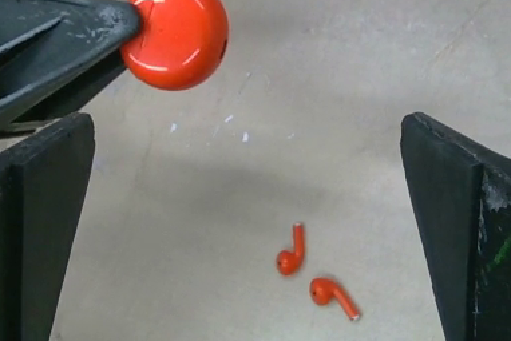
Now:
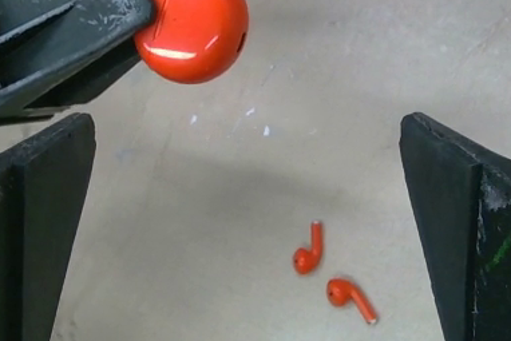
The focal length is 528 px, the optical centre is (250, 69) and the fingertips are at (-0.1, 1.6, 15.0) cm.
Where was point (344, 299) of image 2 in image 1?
[327, 297]
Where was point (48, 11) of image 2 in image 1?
[36, 27]
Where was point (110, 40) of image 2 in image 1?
[99, 52]
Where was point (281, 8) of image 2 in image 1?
[256, 16]
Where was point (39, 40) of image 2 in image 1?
[27, 55]
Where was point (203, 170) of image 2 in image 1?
[185, 178]
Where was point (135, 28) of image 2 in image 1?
[122, 40]
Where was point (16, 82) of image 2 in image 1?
[7, 96]
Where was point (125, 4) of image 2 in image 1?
[112, 18]
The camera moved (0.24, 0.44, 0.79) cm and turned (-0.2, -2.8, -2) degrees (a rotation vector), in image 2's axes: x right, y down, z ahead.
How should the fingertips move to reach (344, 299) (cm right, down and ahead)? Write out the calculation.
Same point in image 1: (327, 297)
Lens distortion: small
Without the rotation = (327, 297) rotated by (0.2, 2.8, 2) degrees = (345, 300)
Parallax in x = 345 - 344 = 1 px, too small to triangulate
Depth ≈ 29.9 cm
Right of the camera = (x - centre x) * depth / focal length = (344 - 250) * 29.9 / 528 = 5.3 cm
Down from the camera = (y - centre y) * depth / focal length = (299 - 69) * 29.9 / 528 = 13.0 cm
Offset = (right, down, depth) - fingertips = (5.3, 13.0, 29.9) - (-0.1, 1.6, 15.0) = (5.4, 11.4, 14.9) cm
Between the fingers? no
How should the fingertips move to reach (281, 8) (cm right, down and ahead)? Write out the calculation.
Same point in image 1: (256, 16)
Lens distortion: small
Without the rotation = (256, 16) rotated by (0.2, 2.8, 2) degrees = (284, 15)
Parallax in y = 15 - 8 = 7 px, too small to triangulate
Depth ≈ 40.2 cm
Right of the camera = (x - centre x) * depth / focal length = (281 - 250) * 40.2 / 528 = 2.4 cm
Down from the camera = (y - centre y) * depth / focal length = (8 - 69) * 40.2 / 528 = -4.6 cm
Offset = (right, down, depth) - fingertips = (2.4, -4.6, 40.2) - (-0.1, 1.6, 15.0) = (2.5, -6.2, 25.2) cm
Between the fingers? no
